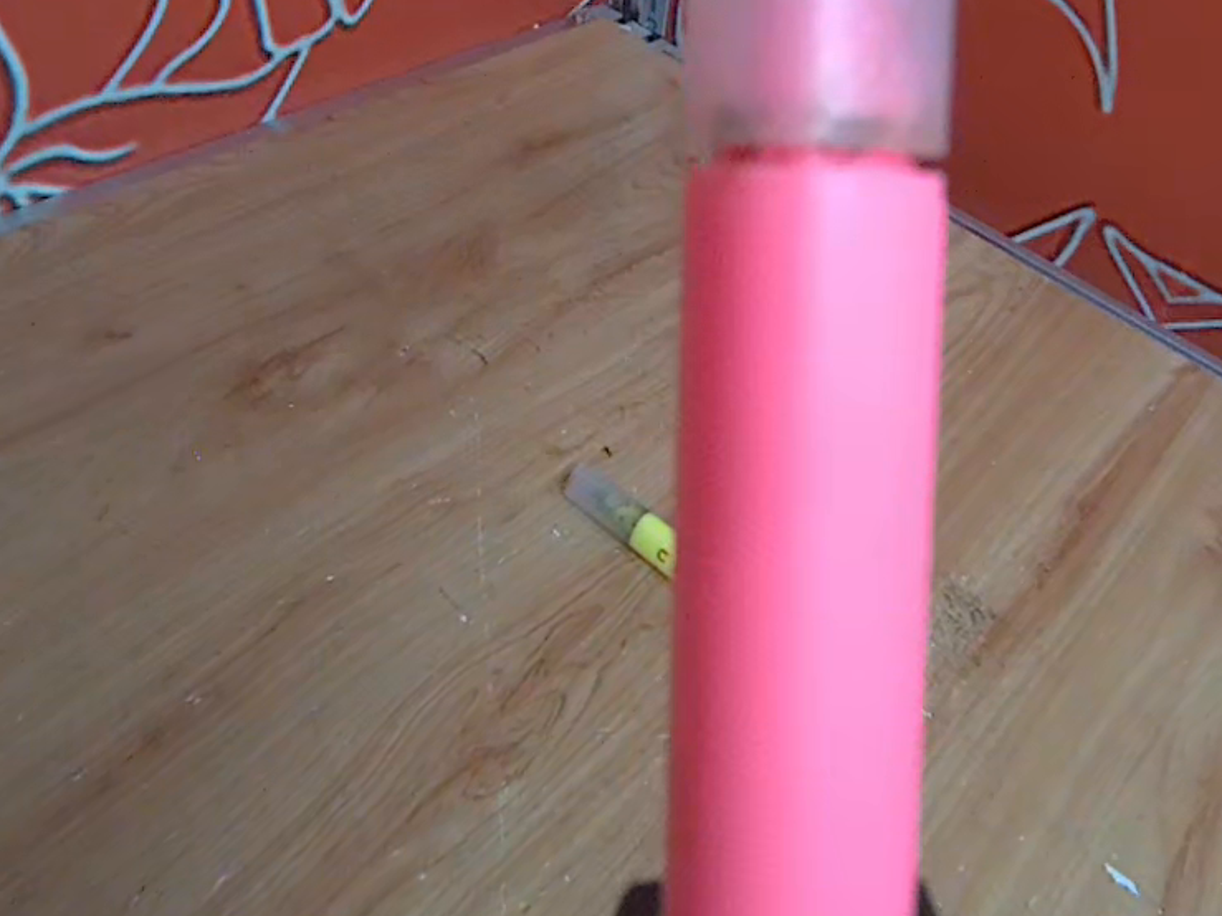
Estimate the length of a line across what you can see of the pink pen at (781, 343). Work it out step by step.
Actual size ≈ 1.4 cm
Opposite edges: (684, 339), (940, 352)
Size in pixels = sqrt((940 - 684)^2 + (352 - 339)^2) = 256 px
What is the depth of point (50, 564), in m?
0.39
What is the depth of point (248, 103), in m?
0.63
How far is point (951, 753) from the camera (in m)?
0.40
